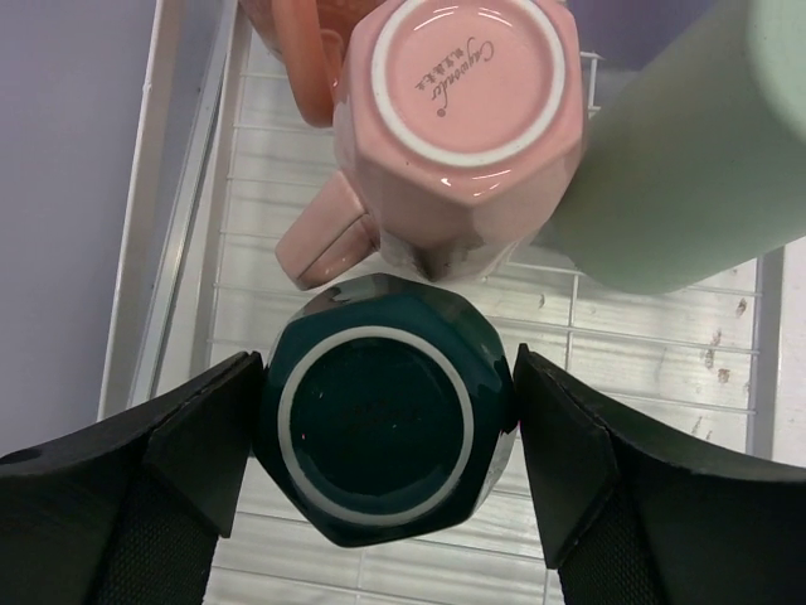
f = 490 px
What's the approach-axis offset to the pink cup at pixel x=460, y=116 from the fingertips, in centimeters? Still 3.3 cm.
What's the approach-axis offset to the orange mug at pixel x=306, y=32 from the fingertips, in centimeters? Still 9.8 cm.
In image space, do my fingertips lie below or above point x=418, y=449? In the 2D image, the fingertips are above point x=418, y=449.
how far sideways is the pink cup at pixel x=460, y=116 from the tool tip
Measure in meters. 0.020 m to the right or so.
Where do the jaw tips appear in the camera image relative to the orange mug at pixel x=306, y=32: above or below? In the camera image, the jaw tips are below the orange mug at pixel x=306, y=32.
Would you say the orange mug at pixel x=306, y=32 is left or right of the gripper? Confirmed: left.
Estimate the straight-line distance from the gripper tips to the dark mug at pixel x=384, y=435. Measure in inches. My estimate: 1.2 in.
